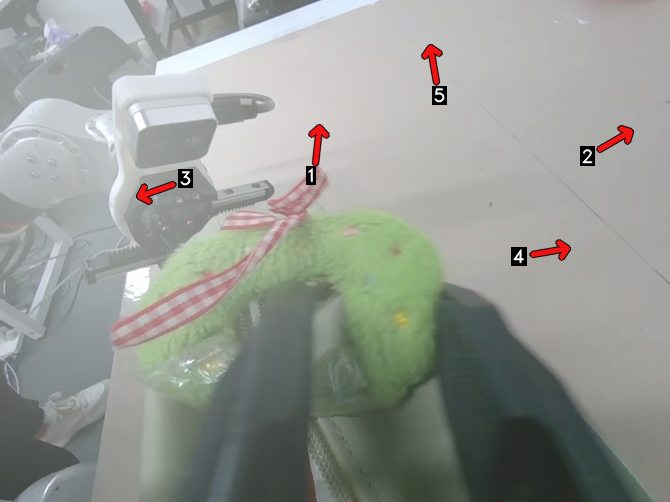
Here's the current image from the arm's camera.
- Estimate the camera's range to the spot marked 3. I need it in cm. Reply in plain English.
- Looking through the camera, the spot marked 3 is about 22.2 cm away.
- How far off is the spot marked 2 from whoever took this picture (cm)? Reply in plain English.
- Looking through the camera, the spot marked 2 is about 33.3 cm away.
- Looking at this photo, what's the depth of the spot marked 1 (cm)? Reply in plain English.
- The distance from the camera to the spot marked 1 is 46.3 cm.
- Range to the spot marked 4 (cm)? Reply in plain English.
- From where the picture was taken, the spot marked 4 is about 27.8 cm away.
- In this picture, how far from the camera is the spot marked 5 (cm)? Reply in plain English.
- The z-distance from the camera to the spot marked 5 is 51.5 cm.
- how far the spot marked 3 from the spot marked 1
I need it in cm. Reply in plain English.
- Going straight from the spot marked 3 to the spot marked 1 covers 28.0 cm.
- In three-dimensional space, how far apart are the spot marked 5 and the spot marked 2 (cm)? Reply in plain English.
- The vector from the spot marked 5 to the spot marked 2 has a length of 26.9 cm.
